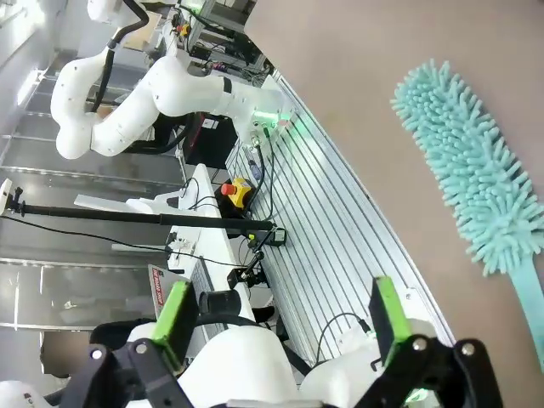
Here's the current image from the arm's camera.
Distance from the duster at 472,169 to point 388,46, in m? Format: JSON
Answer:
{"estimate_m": 0.275}
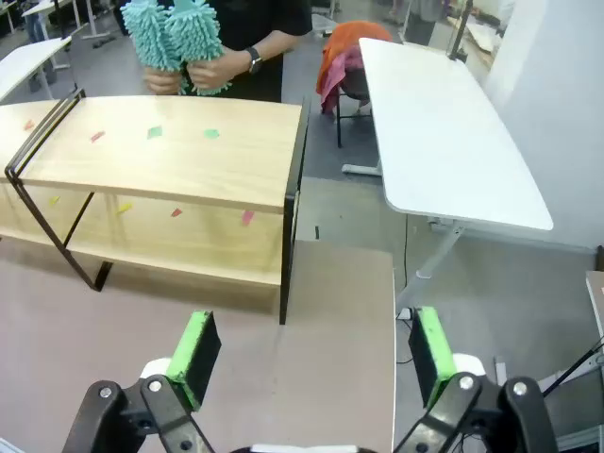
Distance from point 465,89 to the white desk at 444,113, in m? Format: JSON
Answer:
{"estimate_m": 0.331}
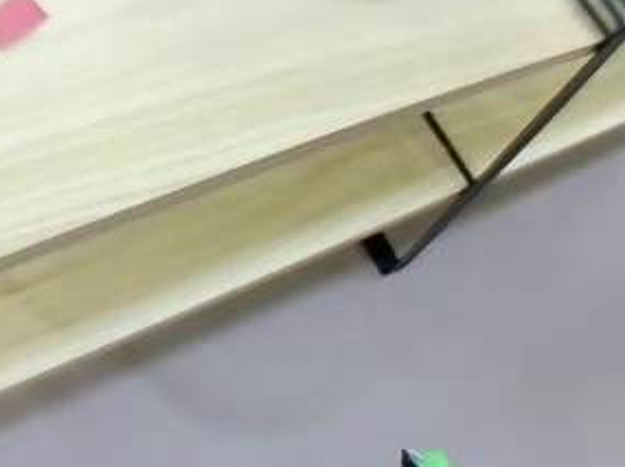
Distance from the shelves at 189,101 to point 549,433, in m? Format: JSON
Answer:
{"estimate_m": 0.525}
